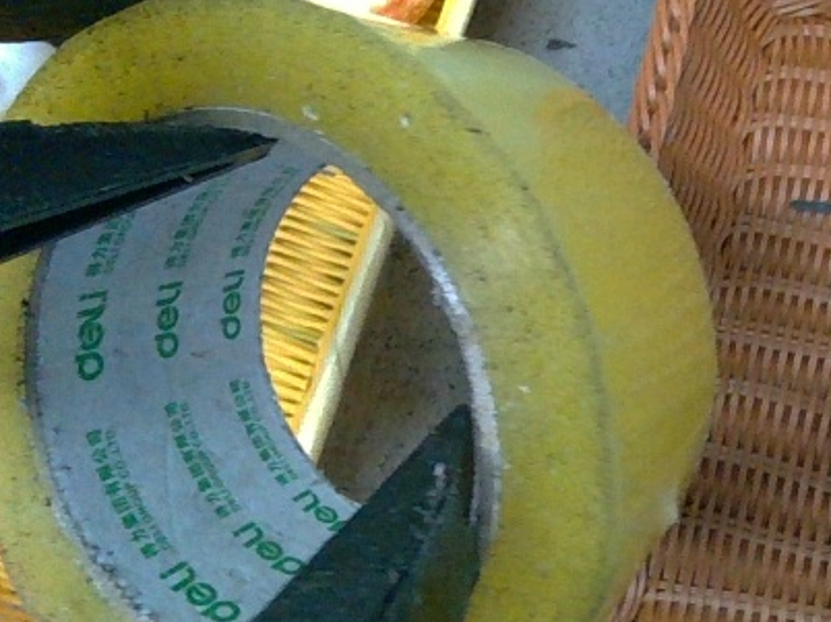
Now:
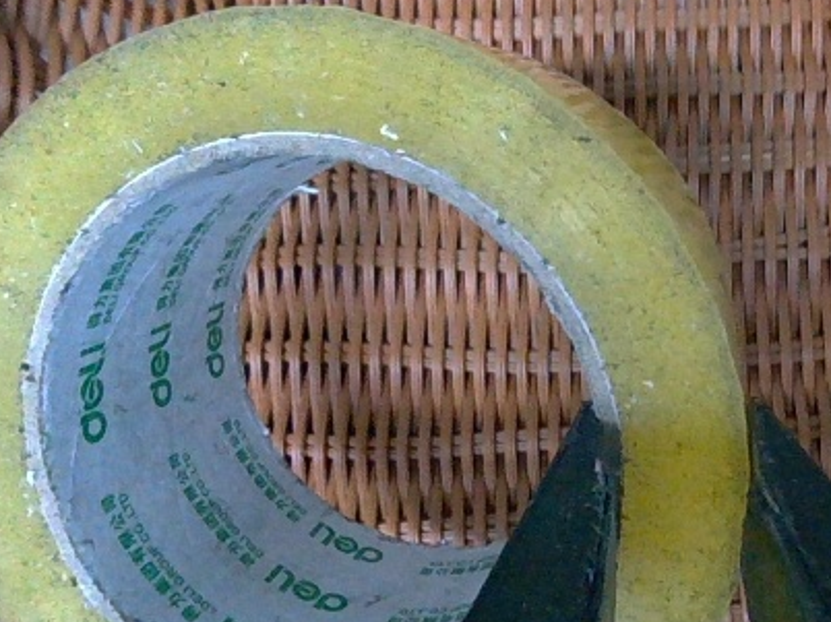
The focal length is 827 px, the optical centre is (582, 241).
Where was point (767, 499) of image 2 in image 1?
on the gripper
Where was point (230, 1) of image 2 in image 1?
[735, 197]
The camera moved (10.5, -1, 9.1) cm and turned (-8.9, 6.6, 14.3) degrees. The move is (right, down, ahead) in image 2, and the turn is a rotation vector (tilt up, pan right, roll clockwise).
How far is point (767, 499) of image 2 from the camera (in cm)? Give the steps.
Same point in image 1: it moves with the camera, so can't triangulate
Estimated depth: about 8.0 cm
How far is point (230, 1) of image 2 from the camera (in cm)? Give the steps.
Same point in image 1: (735, 197)
Lens distortion: small
Corrected for the turn = (735, 197) rotated by (8.9, -6.6, -14.3) degrees = (610, 43)
Disparity in x = 610 - 230 = 380 px
Pixels from centre = 610 - 582 = 28 px
Depth = (focal length * move right - pixels from centre * move ahead) / disparity = (827 * 10.5 - 28 * 9.1) / 380 = (8683.5 - 254.8) / 380 = 8428.7 / 380 = 22.2 cm
